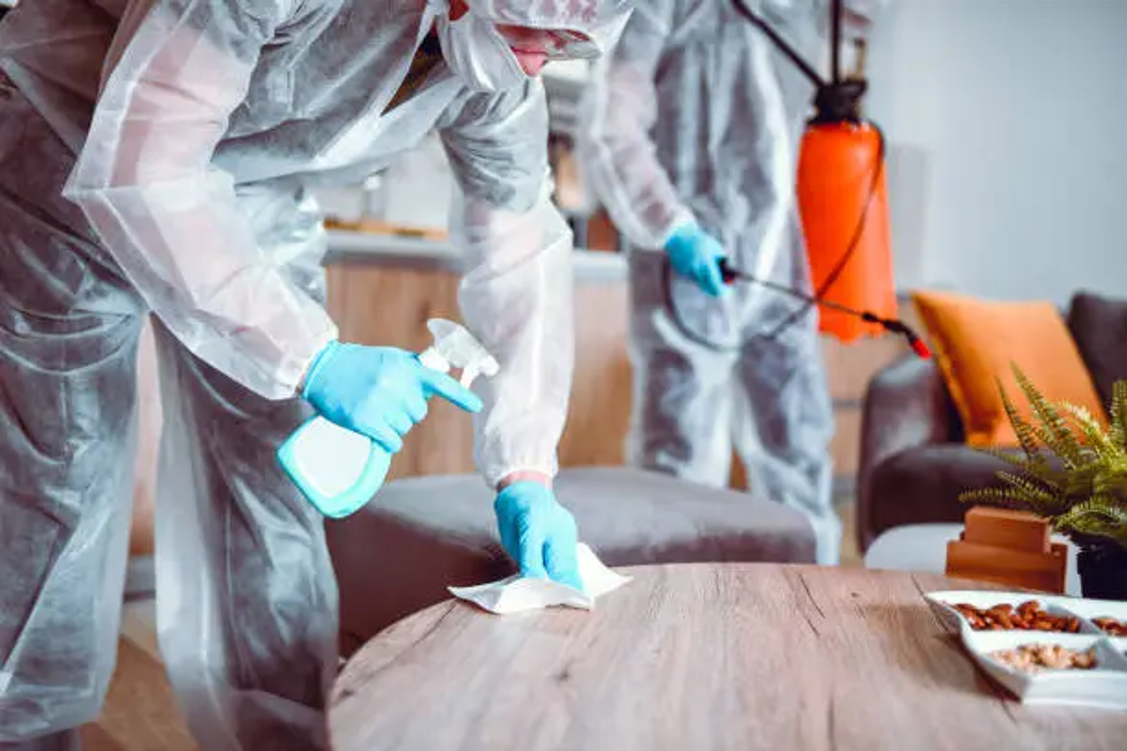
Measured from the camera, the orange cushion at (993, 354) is 309.7 cm away.
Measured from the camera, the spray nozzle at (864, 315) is 239.1 cm away.
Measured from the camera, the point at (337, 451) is 174.4 cm away.
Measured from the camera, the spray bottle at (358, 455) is 175.2 cm away.
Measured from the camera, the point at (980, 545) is 202.6 cm away.
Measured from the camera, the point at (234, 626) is 202.8 cm away.
